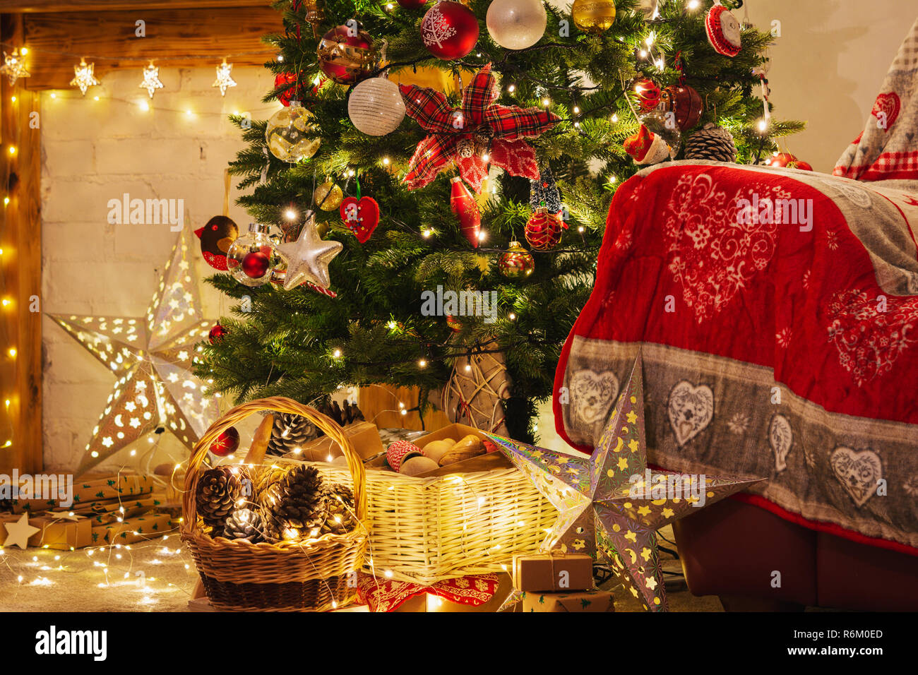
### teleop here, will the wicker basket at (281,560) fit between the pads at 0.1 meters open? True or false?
false

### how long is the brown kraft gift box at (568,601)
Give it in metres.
0.12 meters

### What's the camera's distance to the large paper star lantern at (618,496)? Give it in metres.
1.39 meters

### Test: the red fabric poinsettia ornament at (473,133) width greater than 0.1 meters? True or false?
true

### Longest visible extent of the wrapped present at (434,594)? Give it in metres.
0.23 meters

